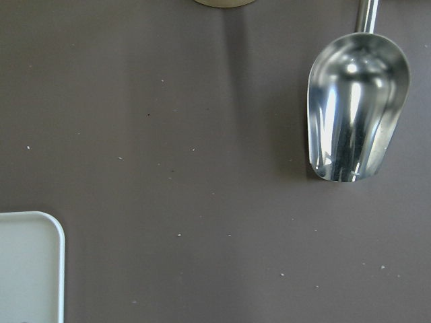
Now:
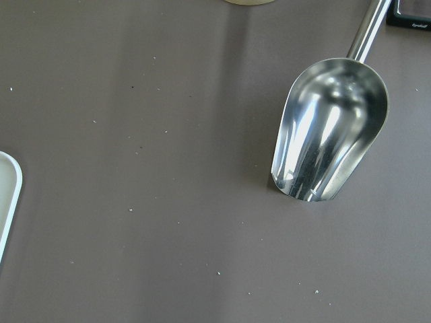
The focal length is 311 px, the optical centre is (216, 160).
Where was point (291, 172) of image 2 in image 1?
[329, 157]
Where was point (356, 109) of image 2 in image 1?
[376, 80]
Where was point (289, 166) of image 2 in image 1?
[325, 152]
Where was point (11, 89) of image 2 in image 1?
[28, 147]
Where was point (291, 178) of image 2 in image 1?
[330, 163]
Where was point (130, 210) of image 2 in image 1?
[179, 235]
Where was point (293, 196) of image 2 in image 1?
[336, 180]
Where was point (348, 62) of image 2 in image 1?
[358, 36]
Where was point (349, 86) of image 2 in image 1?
[364, 59]
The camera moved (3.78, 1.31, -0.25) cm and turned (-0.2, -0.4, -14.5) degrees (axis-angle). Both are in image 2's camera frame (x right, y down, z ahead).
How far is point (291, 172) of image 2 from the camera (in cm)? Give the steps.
Same point in image 1: (329, 157)
Lens distortion: small
Without the rotation = (329, 157) rotated by (0.2, 0.4, 14.5) degrees = (329, 185)
Shift in x = 329 − 291 = 38 px
Pixels from centre = 329 − 216 = 113 px
Depth = (focal length × move right − pixels from centre × move ahead) ÷ shift = (311 × 3.78 − 113 × (-0.25)) ÷ 38 = (1175.58 − (-28.25)) ÷ 38 = 1203.83 ÷ 38 = 31.7 cm
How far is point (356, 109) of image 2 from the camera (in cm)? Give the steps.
Same point in image 1: (376, 80)
Lens distortion: small
Without the rotation = (376, 80) rotated by (0.2, 0.4, 14.5) degrees = (394, 122)
Shift in x = 394 − 356 = 38 px
Pixels from centre = 394 − 216 = 178 px
Depth = (focal length × move right − pixels from centre × move ahead) ÷ shift = (311 × 3.78 − 178 × (-0.25)) ÷ 38 = (1175.58 − (-44.5)) ÷ 38 = 1220.08 ÷ 38 = 32.1 cm
